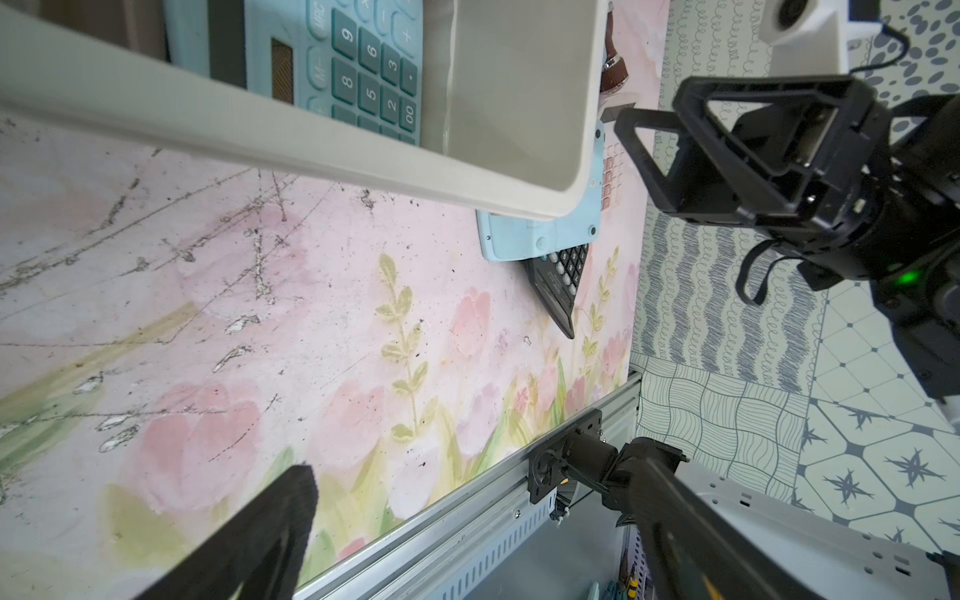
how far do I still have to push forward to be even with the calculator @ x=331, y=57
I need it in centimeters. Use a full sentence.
The along-axis distance from the fingertips to the calculator @ x=331, y=57 works out to 14.3 cm.
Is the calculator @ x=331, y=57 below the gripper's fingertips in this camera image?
No.
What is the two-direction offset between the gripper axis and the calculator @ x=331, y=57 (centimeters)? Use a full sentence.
In the end effector's frame, pointing the fingers straight at the calculator @ x=331, y=57 calls for a shift of 7.3 cm to the left and 11.1 cm up.
